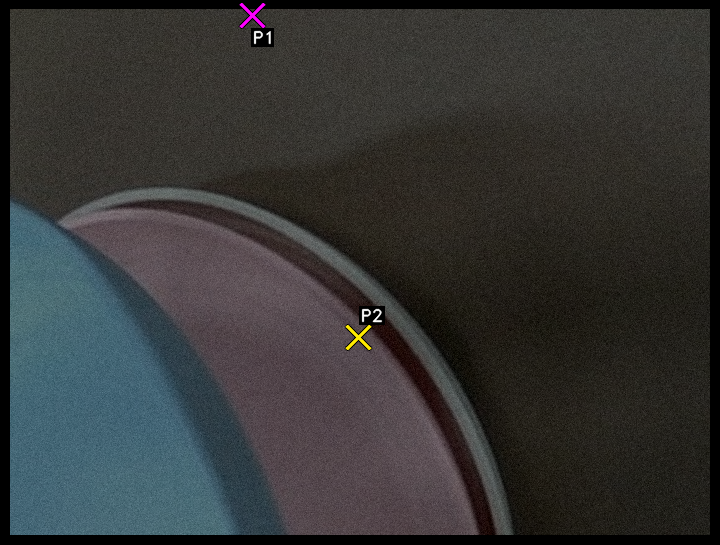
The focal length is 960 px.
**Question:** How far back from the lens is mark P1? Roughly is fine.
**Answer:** I'd estimate 261 mm.

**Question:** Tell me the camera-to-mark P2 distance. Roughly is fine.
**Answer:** Looks like 225 mm.

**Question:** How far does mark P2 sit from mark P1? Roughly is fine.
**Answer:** Close to 94 mm.

